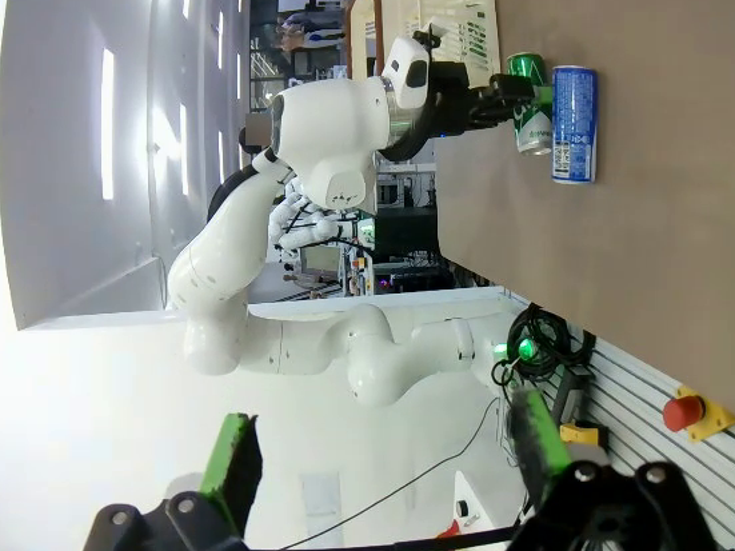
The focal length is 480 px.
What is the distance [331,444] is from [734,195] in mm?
2025

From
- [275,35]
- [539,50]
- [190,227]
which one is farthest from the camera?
[275,35]

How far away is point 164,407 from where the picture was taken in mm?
1934

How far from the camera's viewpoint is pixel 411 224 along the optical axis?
10.614 ft

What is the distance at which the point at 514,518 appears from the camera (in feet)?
3.171

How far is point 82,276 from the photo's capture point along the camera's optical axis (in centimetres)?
254.9

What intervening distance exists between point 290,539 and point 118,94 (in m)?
3.183

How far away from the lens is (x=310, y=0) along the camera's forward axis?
5.728 metres

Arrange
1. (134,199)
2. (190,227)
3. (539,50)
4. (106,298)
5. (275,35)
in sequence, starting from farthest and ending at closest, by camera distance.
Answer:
(275,35)
(190,227)
(134,199)
(106,298)
(539,50)

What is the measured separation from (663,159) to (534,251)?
0.303 m

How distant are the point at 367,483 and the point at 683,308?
2.054 m

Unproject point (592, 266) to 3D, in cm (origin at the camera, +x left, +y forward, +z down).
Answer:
(-27.0, 53.2, -1.2)

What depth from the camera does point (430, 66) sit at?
0.498 m

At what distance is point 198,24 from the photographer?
4.846 m

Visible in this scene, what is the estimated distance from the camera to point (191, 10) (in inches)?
187.08

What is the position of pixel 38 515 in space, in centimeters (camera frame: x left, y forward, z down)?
(177.4, 189.5, 126.9)

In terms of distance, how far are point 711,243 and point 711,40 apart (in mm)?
178

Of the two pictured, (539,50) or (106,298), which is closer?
(539,50)

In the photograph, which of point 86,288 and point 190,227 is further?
point 190,227

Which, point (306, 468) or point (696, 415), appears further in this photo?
point (306, 468)

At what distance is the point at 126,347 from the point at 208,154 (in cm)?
411.3

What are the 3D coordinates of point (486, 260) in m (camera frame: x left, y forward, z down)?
(-0.221, 0.873, -0.028)

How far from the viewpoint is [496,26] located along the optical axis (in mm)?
701
